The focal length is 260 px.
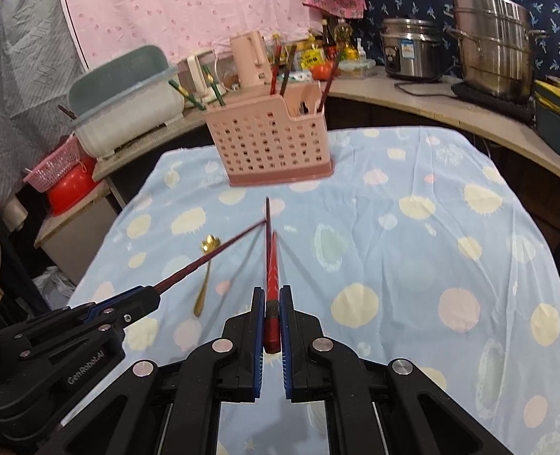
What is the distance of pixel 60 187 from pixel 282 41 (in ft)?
3.941

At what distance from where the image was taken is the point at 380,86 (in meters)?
0.748

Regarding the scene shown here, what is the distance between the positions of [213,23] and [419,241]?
1163 mm

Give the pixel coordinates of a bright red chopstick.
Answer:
(272, 269)

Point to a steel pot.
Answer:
(495, 45)

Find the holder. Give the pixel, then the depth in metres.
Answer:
[271,145], 0.381 metres

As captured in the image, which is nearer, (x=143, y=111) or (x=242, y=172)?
(x=242, y=172)

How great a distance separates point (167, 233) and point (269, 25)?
3.845 ft

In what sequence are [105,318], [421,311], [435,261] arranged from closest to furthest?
1. [105,318]
2. [421,311]
3. [435,261]

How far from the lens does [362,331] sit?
20.8cm

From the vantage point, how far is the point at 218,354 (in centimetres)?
7.0

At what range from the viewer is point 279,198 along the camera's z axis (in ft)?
1.261

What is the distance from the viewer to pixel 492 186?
285 mm

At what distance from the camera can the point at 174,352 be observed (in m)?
0.226

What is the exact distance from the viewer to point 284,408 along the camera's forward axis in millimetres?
169

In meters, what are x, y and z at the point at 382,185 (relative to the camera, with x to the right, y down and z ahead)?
(0.150, -0.062, 0.353)

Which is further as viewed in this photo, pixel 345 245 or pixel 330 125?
pixel 330 125

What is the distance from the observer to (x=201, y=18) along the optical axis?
788 millimetres

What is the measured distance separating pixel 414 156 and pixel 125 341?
505mm

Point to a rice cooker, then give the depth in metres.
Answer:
(412,49), 0.674 metres

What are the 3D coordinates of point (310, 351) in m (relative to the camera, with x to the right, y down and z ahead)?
(0.010, 0.038, 0.073)
